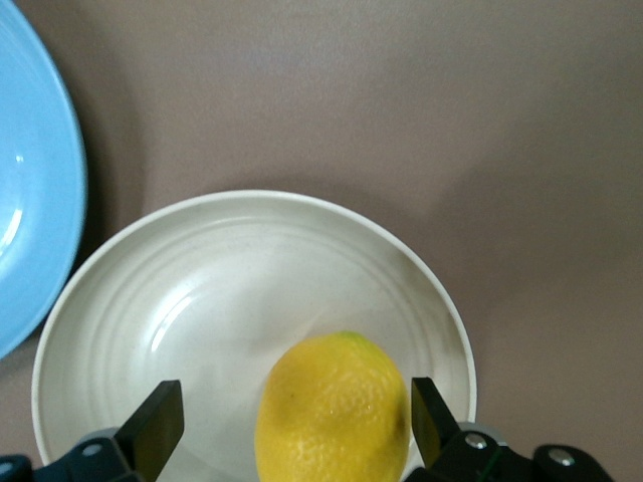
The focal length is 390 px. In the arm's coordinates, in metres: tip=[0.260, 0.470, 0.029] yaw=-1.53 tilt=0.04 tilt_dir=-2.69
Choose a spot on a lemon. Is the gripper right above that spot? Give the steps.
Lemon: pixel (334, 421)
Spot straight below the gripper: (298, 384)
Offset right in the picture: about 0.014 m
Offset up in the picture: about -0.001 m
Picture right, in the arm's axes = (cos(yaw), sin(yaw)) = (cos(-1.53), sin(-1.53)) = (0.041, -0.999)
Picture up, in the arm's axes = (-sin(yaw), cos(yaw)) = (0.999, 0.041)
Move = offset right * picture right + offset up * picture up = 0.014 * (0.041, -0.999) + (-0.001) * (0.999, 0.041) = (0.000, -0.014) m
Target = tip + move = (0.260, 0.470) + (0.000, -0.014) = (0.260, 0.456) m
Distance to move = sqrt(0.000^2 + (-0.014)^2) = 0.014 m
Lined up (within 0.02 m)? 0.014 < 0.02, so yes
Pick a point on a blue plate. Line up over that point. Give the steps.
Blue plate: pixel (43, 176)
Spot straight below the gripper: (298, 384)
Offset right in the picture: about -0.104 m
Offset up in the picture: about 0.088 m
Picture right, in the arm's axes = (cos(yaw), sin(yaw)) = (cos(-1.53), sin(-1.53)) = (0.041, -0.999)
Picture up, in the arm's axes = (-sin(yaw), cos(yaw)) = (0.999, 0.041)
Move = offset right * picture right + offset up * picture up = -0.104 * (0.041, -0.999) + 0.088 * (0.999, 0.041) = (0.084, 0.108) m
Target = tip + move = (0.260, 0.470) + (0.084, 0.108) = (0.344, 0.578) m
Distance to move = sqrt(0.084^2 + 0.108^2) = 0.137 m
Lined up before the move (within 0.02 m)? 0.137 >= 0.02, so no
